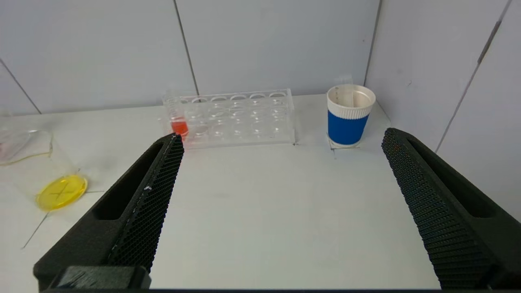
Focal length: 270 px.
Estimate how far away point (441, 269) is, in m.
0.083
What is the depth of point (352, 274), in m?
0.310
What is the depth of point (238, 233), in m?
0.360
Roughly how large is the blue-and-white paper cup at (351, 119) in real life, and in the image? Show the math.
Physical size ≈ 10.7 cm
Edges: (350, 84), (352, 146)
Size in the image = sqrt((352 - 350)^2 + (146 - 84)^2) = 62 px
